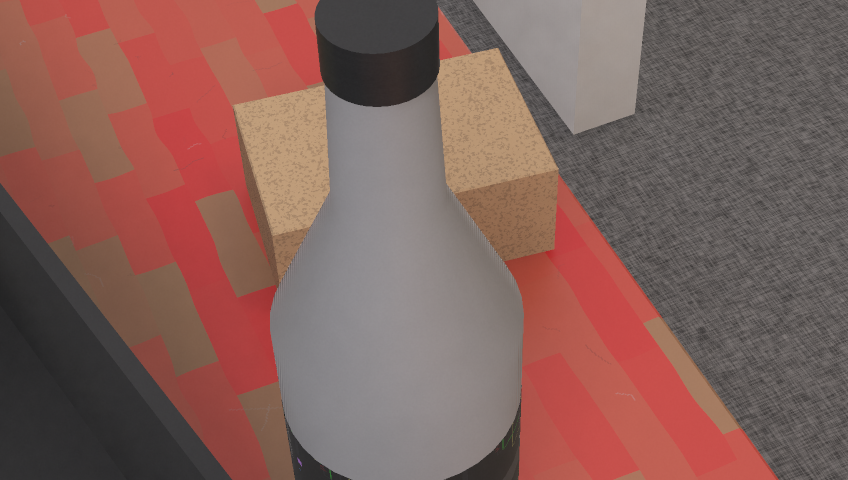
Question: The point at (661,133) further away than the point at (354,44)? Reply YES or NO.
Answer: YES

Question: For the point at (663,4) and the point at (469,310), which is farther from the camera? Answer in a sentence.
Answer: I think the point at (663,4).

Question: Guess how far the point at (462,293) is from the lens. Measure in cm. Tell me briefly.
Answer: Maybe 41.4 centimetres.

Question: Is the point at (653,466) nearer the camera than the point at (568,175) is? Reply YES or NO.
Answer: YES

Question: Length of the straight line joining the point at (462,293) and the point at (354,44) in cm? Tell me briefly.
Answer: 9.0 centimetres

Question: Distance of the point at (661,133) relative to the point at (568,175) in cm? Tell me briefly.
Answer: ~14.8 centimetres

